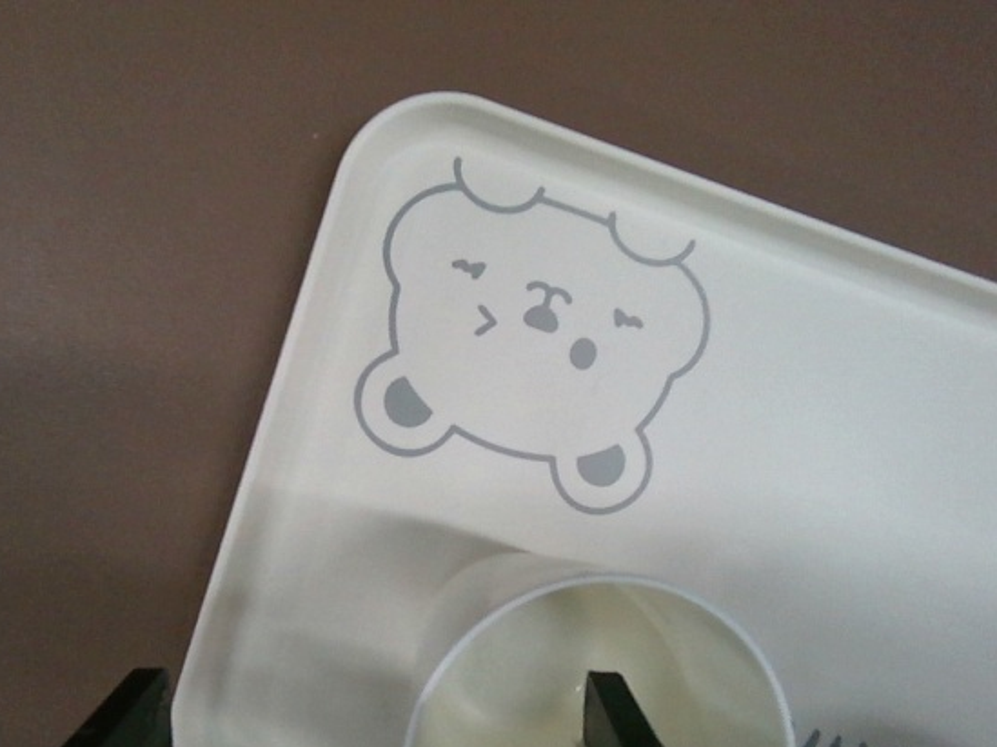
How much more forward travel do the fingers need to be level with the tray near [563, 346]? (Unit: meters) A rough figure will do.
About 0.06 meters
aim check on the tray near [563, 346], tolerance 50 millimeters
No
